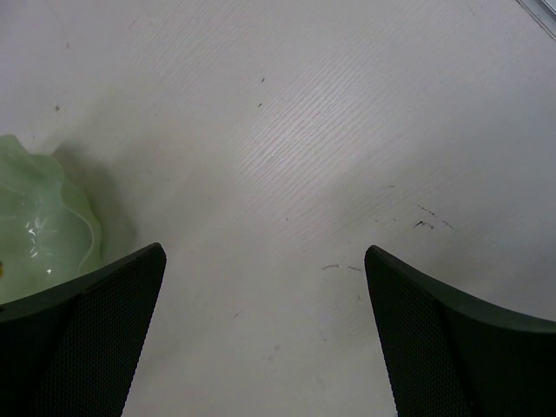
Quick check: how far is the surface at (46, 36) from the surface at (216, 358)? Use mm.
408 millimetres

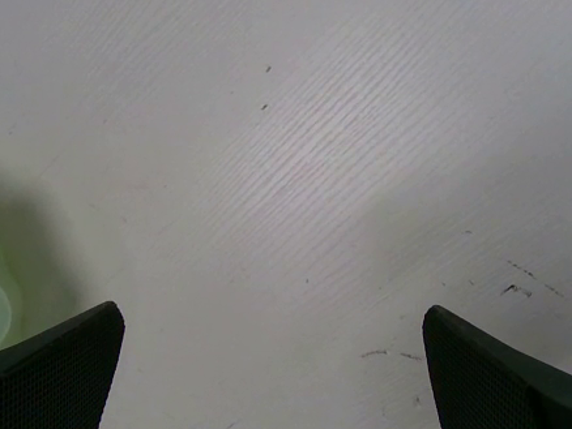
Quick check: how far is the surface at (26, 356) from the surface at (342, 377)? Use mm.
225 millimetres

